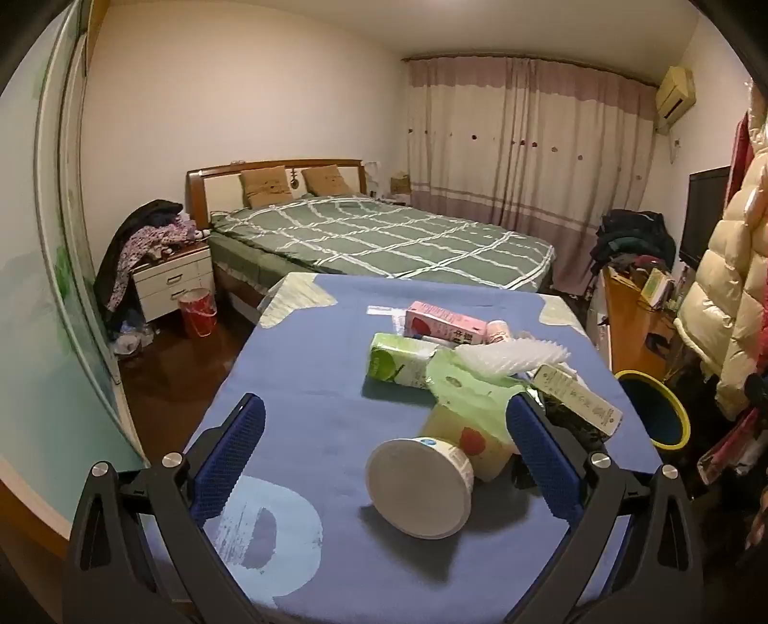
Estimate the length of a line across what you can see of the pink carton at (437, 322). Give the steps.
True span ~ 12.5 cm
Edges: (405, 318), (486, 329)
Span in pixels = sqrt((486 - 405)**2 + (329 - 318)**2) = 82 px
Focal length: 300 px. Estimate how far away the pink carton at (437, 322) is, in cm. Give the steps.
Depth = focal length * true span / span in pixels = 300 * 12.5 / 82 = 45.7 cm
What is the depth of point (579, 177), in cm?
224.6
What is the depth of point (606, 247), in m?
1.895
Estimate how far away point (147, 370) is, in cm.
137.0
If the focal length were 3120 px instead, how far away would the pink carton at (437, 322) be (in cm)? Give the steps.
Depth = focal length * true span / span in pixels = 3120 * 12.5 / 82 = 475.6 cm
